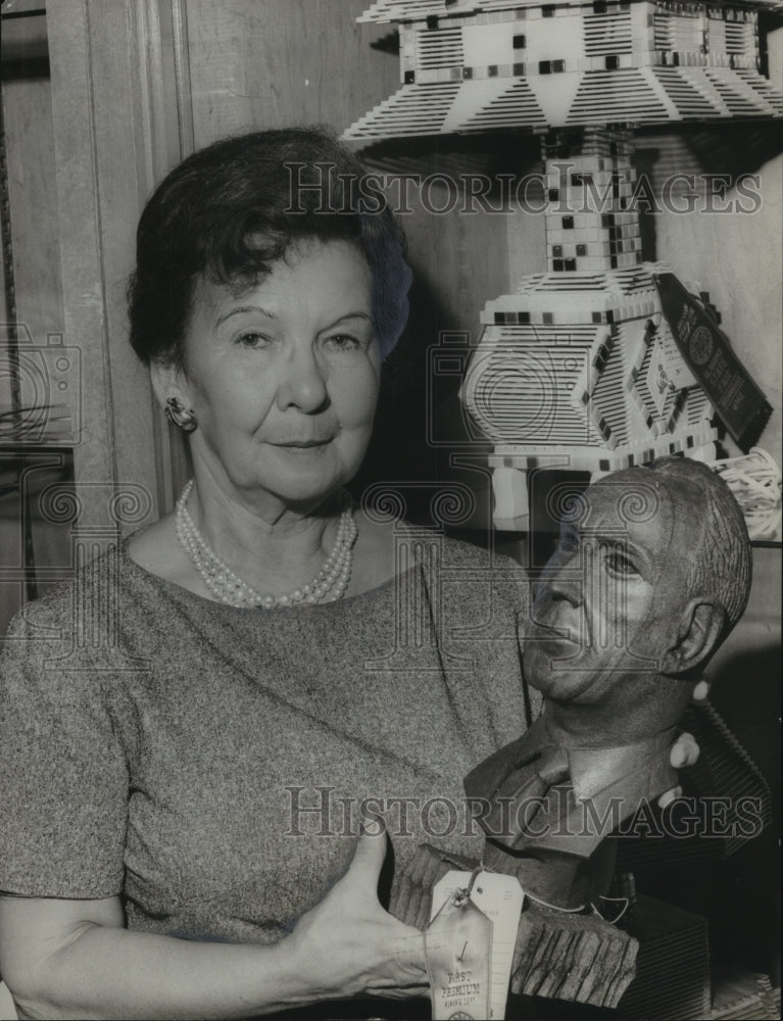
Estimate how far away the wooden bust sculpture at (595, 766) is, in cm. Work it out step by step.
Opposite edges: (588, 487), (616, 1008)
True span ≈ 33.0 cm
Apparent span = √((616 − 588)² + (1008 − 487)²) = 522 px
Focal length ≈ 2630 px
Distance from the camera = focal length × true span / apparent span = 2630 × 33.0 / 522 = 166.3 cm
